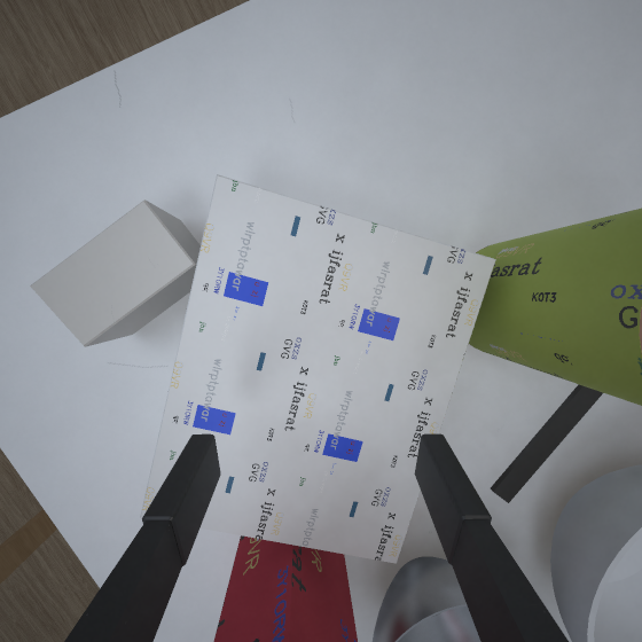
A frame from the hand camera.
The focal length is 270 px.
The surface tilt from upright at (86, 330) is 90°.
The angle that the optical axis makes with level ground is 82°.
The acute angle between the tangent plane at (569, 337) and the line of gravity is 0°.
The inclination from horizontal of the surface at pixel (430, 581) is 67°.
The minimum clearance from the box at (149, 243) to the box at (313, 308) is 0.4 centimeters.
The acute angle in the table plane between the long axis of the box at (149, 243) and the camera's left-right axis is 36°.
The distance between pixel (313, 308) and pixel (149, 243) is 8.4 centimeters.
